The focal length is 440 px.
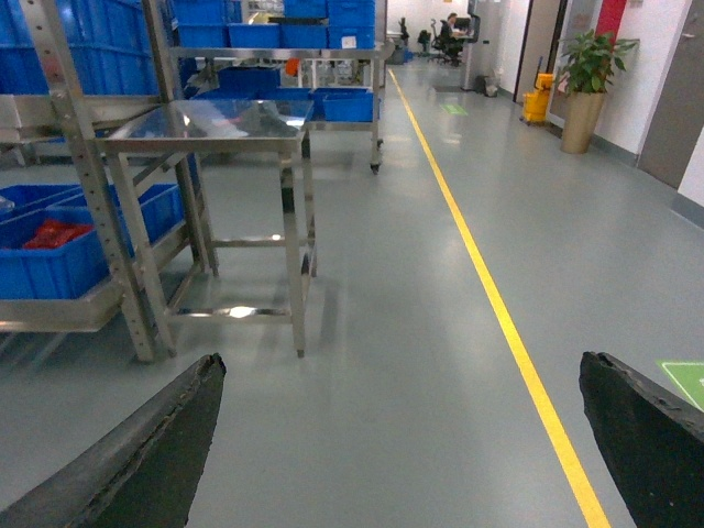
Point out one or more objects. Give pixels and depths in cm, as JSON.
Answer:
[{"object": "blue bin", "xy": [44, 270], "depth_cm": 121.7}]

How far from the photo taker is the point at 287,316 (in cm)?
149.7

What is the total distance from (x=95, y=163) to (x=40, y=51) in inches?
10.71

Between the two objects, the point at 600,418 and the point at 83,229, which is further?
the point at 83,229

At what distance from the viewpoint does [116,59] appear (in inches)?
57.90

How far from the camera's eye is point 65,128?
3.679ft

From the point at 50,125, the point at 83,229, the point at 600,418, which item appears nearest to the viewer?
the point at 600,418

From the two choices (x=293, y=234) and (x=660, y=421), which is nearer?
(x=660, y=421)

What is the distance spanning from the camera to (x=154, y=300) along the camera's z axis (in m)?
1.46

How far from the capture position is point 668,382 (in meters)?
1.50

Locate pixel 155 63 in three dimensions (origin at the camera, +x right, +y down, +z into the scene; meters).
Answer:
(-0.750, -0.774, 1.627)

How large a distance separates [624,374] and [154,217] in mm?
1955

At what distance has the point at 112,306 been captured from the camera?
1.37m

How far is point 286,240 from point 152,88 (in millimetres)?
920

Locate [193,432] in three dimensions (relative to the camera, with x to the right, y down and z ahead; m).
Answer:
(-0.032, 0.031, 0.084)

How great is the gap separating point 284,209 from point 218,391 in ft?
4.00

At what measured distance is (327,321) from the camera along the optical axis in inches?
70.43

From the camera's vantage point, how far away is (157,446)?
72mm
